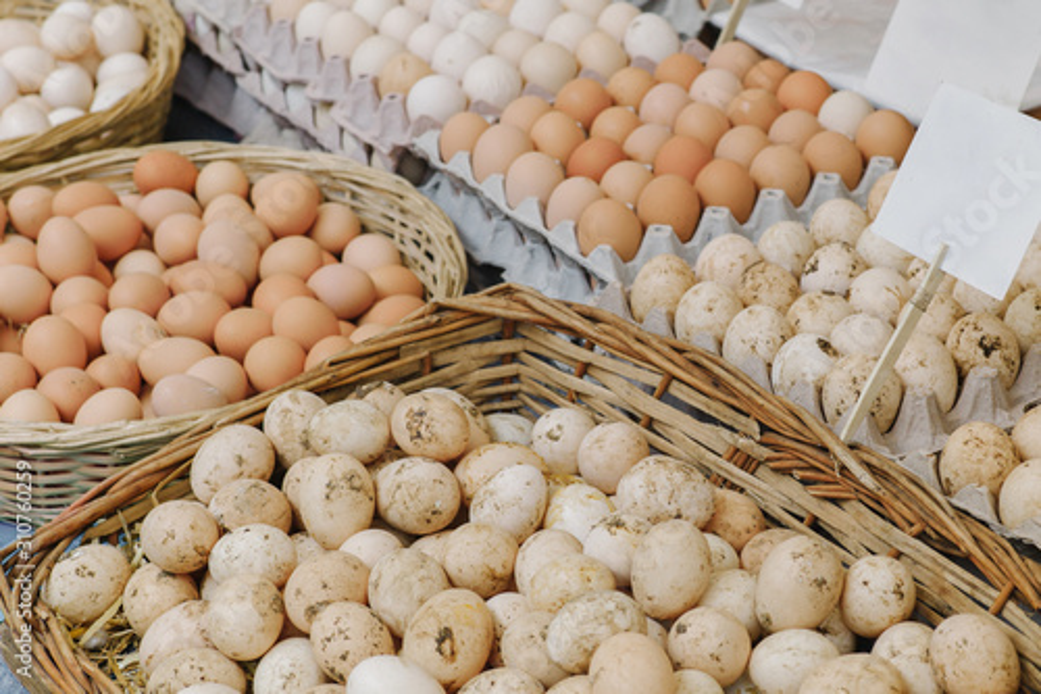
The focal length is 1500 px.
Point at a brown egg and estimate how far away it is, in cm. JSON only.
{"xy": [207, 280], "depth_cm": 103.1}
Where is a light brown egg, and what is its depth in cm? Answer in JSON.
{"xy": [192, 313], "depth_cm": 100.1}
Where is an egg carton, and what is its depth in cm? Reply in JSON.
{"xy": [652, 238], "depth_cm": 97.6}
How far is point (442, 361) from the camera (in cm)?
90.4
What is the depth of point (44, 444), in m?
0.871
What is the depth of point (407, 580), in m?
0.751
